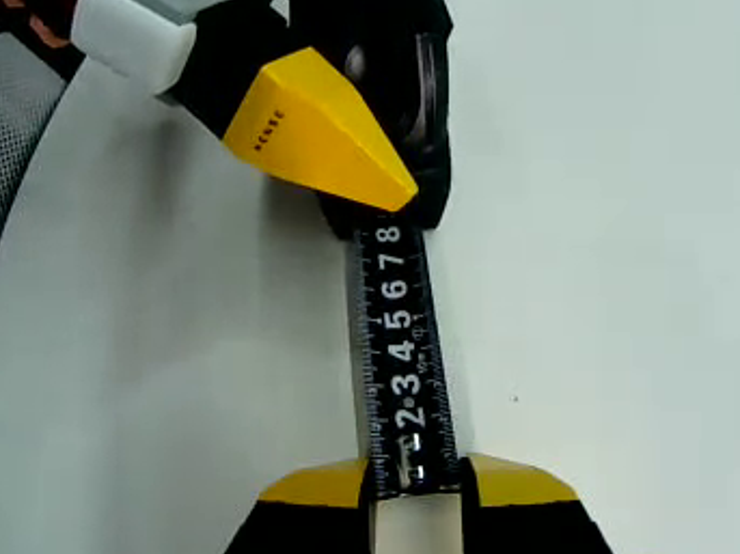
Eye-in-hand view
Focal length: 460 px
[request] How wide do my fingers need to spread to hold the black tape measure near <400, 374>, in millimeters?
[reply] Roughly 23 millimeters
